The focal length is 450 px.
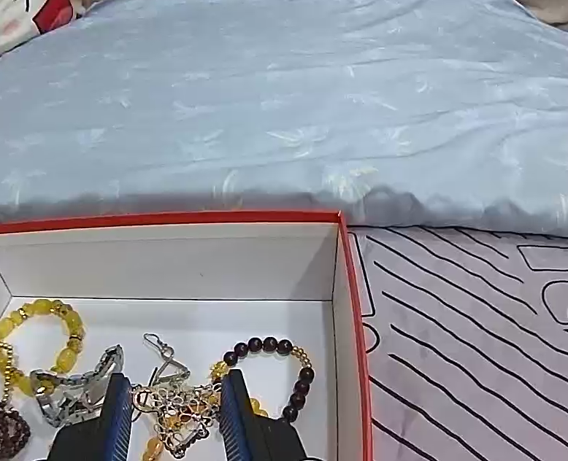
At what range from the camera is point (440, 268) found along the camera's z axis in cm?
29.4

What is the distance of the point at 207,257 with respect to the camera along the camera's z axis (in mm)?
255

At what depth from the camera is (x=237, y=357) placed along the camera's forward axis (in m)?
0.236

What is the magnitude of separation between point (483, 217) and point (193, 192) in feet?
0.695

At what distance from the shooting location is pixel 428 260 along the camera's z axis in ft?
0.983

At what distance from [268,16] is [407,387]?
2.249 feet

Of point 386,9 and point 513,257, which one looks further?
point 386,9

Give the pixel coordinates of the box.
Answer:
(354,370)

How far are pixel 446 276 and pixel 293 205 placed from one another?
11.4 cm

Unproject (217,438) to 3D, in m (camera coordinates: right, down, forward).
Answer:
(-0.029, 0.101, 0.201)

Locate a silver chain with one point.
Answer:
(182, 414)

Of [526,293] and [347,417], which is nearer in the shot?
[347,417]

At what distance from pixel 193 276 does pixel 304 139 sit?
6.14 inches

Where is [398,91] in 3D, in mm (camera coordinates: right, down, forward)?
(125, -145, 450)

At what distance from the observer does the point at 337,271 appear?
244mm

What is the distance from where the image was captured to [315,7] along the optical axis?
771 mm

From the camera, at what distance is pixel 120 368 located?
0.757 feet

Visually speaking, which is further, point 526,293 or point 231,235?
point 526,293

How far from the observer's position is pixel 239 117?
399mm
